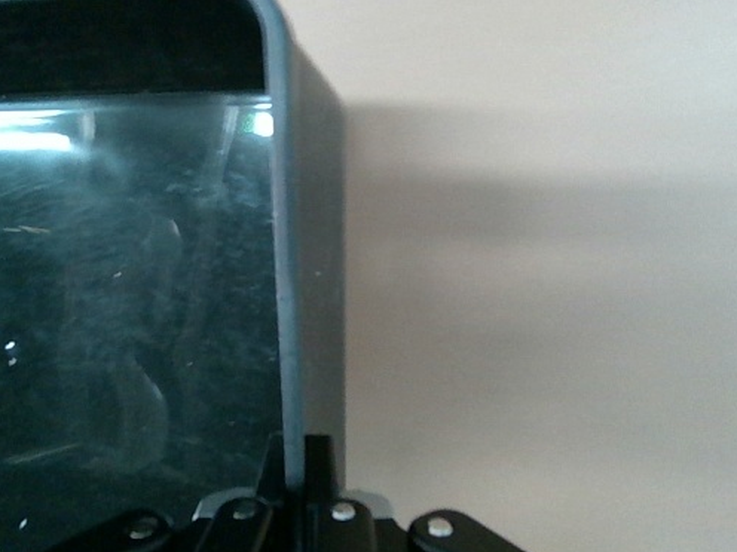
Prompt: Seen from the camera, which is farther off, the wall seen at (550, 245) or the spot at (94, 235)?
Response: The wall seen at (550, 245).

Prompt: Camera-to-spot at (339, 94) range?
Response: Approximately 27.3 centimetres.

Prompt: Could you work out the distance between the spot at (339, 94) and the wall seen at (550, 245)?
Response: Approximately 13.1 centimetres.

